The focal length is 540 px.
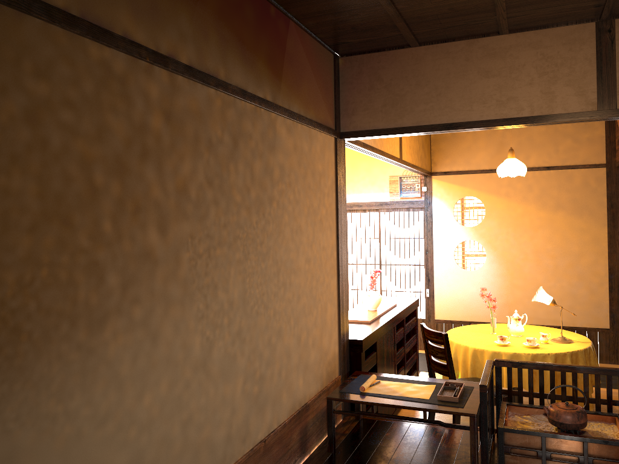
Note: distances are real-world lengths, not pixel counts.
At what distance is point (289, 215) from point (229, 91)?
0.88m

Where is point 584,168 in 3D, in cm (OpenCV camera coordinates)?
(347, -61, 675)

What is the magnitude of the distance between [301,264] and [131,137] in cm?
157

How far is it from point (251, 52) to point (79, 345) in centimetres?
166

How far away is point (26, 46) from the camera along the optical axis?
58.0 inches

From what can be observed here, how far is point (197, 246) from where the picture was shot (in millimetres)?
2211

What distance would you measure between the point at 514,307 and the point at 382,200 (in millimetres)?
2273

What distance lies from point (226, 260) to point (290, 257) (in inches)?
27.3

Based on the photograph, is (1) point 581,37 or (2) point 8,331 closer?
(2) point 8,331

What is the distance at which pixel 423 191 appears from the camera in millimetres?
7484

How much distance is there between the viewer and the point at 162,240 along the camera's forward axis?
6.56 feet

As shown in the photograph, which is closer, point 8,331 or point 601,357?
point 8,331

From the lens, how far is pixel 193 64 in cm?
221

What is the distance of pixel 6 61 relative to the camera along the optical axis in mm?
1418

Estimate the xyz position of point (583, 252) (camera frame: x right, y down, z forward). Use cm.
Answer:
(346, 45, 676)

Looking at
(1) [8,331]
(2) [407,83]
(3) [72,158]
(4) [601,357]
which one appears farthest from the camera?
(4) [601,357]

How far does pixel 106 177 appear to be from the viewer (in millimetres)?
1744

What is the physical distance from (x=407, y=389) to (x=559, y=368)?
3.06ft

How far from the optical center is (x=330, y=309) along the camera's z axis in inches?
144

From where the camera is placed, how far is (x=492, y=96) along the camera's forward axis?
3487 millimetres

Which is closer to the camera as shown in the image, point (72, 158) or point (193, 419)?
point (72, 158)

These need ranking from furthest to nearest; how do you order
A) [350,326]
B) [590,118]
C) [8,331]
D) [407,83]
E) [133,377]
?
[350,326]
[407,83]
[590,118]
[133,377]
[8,331]

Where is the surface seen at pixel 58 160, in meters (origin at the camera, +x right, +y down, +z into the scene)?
(-0.73, -0.16, 1.57)
